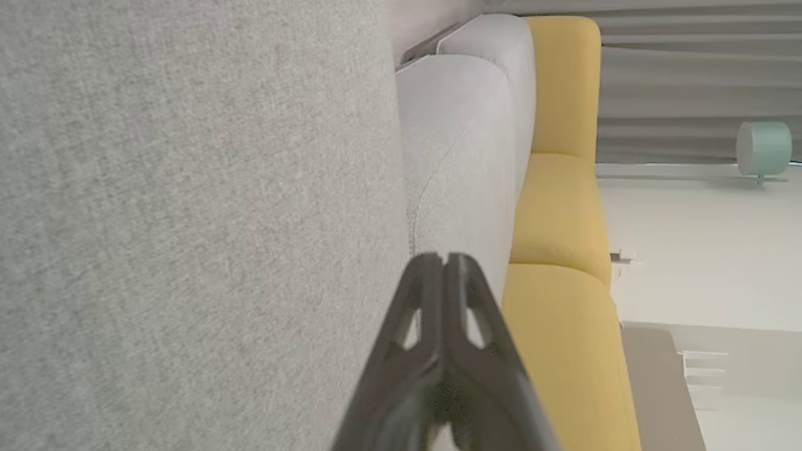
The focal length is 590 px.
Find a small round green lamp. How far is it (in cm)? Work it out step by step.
Position in the image: (762, 148)
Edge pixels: (763, 121), (763, 183)
Size in pixels = 183 - 121 = 62 px
Physical size ≈ 32.4 cm
Depth = focal length * physical size / size in pixels = 590 * 32.4 / 62 = 308.3 cm
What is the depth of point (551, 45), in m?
2.782
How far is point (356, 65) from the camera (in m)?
0.301
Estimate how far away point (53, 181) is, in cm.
12.5
